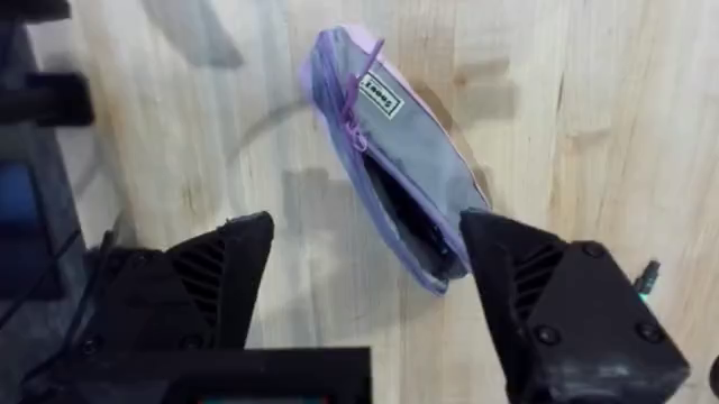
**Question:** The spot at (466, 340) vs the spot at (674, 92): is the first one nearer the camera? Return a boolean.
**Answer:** false

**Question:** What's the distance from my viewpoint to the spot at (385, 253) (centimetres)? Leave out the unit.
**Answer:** 40.0

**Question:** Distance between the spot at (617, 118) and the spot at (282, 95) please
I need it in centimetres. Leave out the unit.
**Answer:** 28.9

